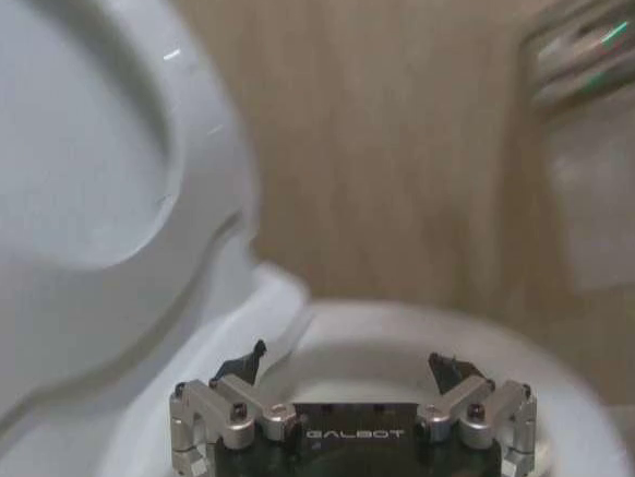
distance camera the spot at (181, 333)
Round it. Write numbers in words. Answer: Thirty-nine centimetres
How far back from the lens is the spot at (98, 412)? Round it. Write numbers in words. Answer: Thirty-one centimetres
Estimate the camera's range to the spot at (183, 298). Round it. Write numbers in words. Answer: Thirty-eight centimetres
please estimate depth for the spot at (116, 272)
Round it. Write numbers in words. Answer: Thirty-one centimetres
